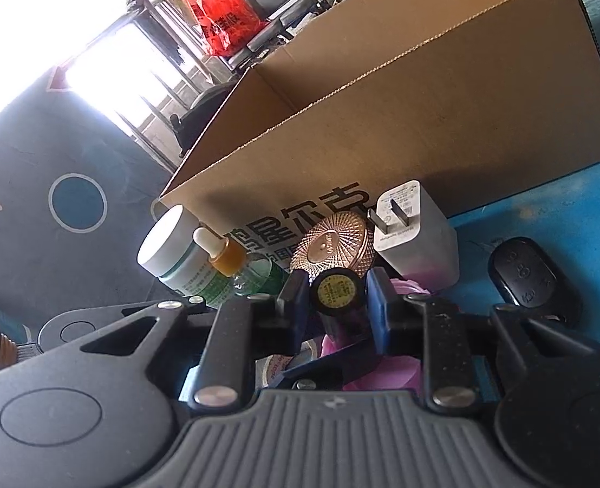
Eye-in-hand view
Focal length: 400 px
distance from camera to the cardboard box @ [438, 112]? Answer in a sentence.
Measured from the camera, the cardboard box @ [438, 112] is 18.7 cm away.
camera to pixel [511, 451] distance pls
Answer in a sentence.
From where the picture was taken, pixel [511, 451] is about 4.4 cm away.
